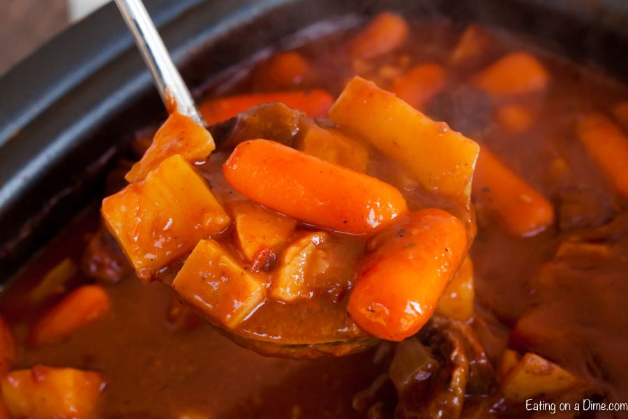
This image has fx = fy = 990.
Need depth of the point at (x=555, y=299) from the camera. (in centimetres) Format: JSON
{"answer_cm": 30.3}

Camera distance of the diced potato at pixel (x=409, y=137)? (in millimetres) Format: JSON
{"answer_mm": 261}

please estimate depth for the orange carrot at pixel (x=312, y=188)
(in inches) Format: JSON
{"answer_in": 9.7}

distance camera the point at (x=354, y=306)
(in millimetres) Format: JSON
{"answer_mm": 235}

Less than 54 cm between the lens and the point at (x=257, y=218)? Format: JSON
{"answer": true}

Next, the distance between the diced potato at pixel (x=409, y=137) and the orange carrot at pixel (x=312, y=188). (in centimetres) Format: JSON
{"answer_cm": 3.2}

